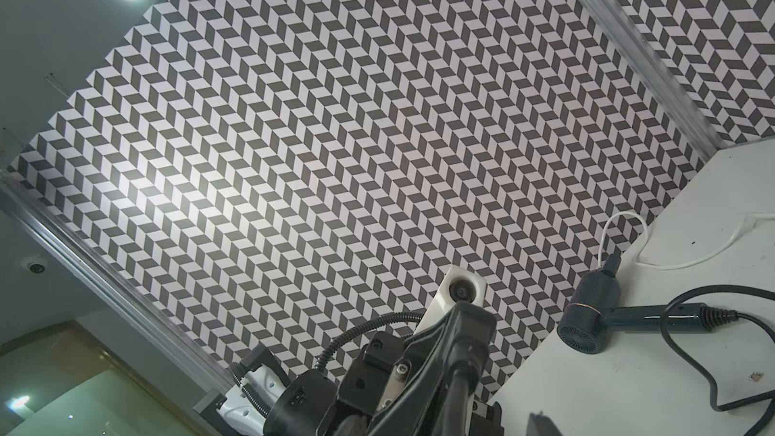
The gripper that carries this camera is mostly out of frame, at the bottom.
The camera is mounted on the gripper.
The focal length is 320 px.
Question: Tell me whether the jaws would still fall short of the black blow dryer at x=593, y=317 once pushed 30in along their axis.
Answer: No.

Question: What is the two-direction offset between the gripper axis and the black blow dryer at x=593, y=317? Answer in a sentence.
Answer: To line the gripper up with the black blow dryer at x=593, y=317 in its own frame, it should move 0.24m right and 0.21m down.

